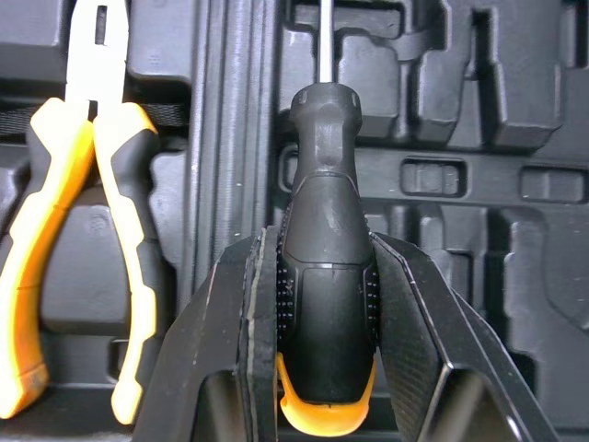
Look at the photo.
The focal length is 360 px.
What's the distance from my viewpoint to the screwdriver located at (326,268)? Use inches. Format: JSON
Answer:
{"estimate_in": 3.0}
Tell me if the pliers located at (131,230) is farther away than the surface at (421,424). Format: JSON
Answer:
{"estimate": true}
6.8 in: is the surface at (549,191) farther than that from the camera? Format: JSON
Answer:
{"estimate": false}
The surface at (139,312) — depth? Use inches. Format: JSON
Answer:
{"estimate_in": 4.6}
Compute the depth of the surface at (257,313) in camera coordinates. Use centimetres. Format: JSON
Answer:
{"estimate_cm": 6.2}
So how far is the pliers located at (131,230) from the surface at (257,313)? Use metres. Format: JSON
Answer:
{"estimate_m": 0.073}
